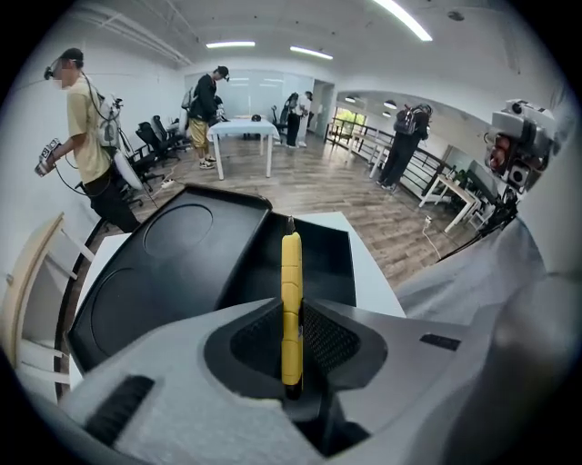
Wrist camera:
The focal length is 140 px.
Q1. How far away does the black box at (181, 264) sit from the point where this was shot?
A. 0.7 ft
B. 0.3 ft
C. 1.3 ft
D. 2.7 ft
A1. B.

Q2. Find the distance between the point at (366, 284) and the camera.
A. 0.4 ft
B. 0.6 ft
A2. B.

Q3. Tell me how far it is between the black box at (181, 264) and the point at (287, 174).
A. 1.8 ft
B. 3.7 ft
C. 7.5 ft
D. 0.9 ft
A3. C.

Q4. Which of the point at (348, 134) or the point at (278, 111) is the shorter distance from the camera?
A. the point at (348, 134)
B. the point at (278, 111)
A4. B.

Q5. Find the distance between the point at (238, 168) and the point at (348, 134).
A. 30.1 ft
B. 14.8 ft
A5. B.

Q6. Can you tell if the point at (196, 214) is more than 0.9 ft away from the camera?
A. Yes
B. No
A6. B.

